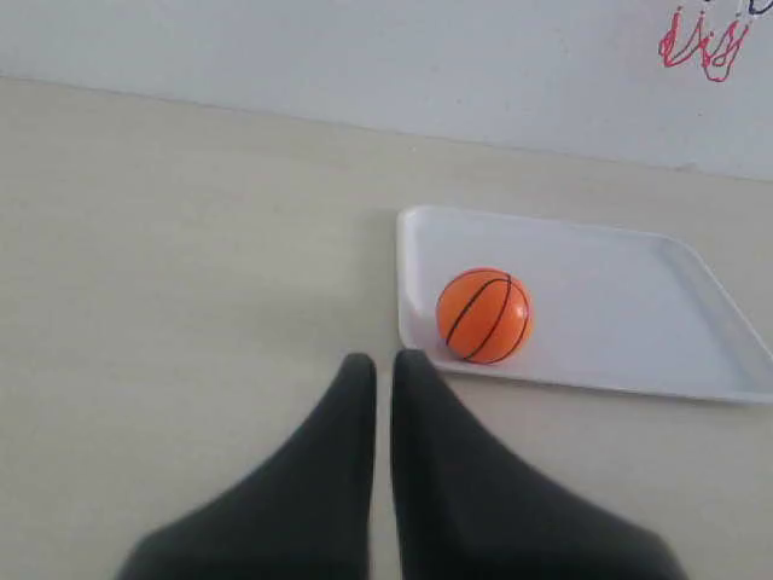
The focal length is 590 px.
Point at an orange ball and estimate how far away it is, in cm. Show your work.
Pixel: (483, 314)
Opposite edges: (436, 315), (532, 315)
Size in pixels = 532 - 436 = 96 px
Real size ≈ 5.7 cm
Distance from the camera = focal length · real size / size in pixels = 590 · 5.7 / 96 = 35.0 cm
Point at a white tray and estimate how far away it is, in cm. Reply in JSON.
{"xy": [604, 303], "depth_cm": 45.0}
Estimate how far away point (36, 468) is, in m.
0.282
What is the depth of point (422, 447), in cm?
8.0
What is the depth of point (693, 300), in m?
0.471
